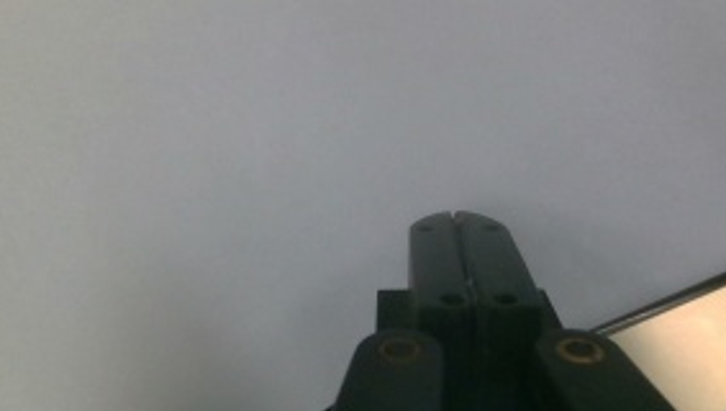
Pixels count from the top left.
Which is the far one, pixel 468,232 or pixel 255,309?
pixel 255,309
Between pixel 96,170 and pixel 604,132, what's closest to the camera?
pixel 604,132
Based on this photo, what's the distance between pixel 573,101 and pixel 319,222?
6.0 cm
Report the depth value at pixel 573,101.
11.3 cm
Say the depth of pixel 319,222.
12.4 cm
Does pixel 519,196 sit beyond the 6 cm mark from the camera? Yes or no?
yes
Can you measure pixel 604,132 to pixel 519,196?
2.1 cm
